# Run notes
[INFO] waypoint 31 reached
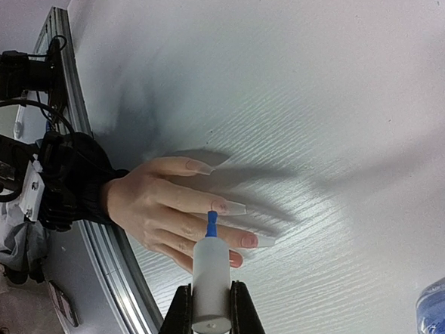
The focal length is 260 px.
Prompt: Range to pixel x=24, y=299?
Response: 637 millimetres.

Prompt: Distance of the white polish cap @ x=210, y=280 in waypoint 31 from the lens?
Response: 92 millimetres.

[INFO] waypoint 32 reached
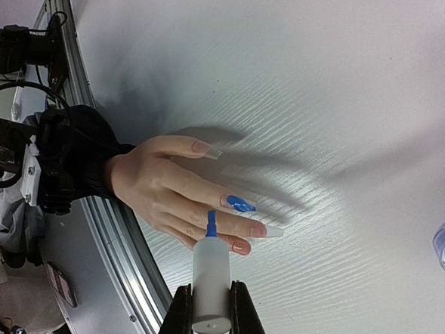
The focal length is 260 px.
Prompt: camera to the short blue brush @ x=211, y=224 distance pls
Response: 140 millimetres.

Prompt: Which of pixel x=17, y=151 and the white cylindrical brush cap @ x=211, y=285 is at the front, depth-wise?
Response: The white cylindrical brush cap @ x=211, y=285.

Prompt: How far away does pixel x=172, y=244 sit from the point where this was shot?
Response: 283 millimetres.

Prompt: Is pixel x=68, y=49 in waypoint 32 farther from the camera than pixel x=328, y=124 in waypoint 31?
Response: Yes.

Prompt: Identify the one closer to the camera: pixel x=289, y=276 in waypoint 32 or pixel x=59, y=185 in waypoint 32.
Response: Pixel x=59, y=185 in waypoint 32.

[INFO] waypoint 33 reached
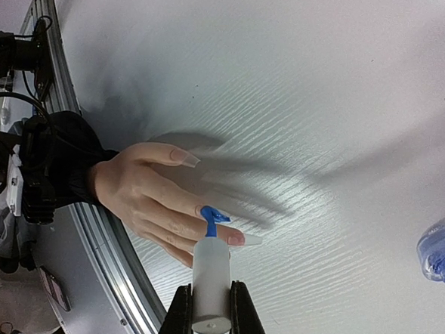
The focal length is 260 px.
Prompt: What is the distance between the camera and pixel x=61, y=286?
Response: 468 millimetres.

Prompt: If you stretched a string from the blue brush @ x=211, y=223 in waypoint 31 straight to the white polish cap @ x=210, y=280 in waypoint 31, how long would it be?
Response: 51 millimetres.

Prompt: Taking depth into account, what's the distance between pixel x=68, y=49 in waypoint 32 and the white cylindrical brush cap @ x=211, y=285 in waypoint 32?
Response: 487 millimetres.

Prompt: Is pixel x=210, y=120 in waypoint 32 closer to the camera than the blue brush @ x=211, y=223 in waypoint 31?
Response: No.

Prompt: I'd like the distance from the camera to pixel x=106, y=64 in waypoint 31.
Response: 334 millimetres.

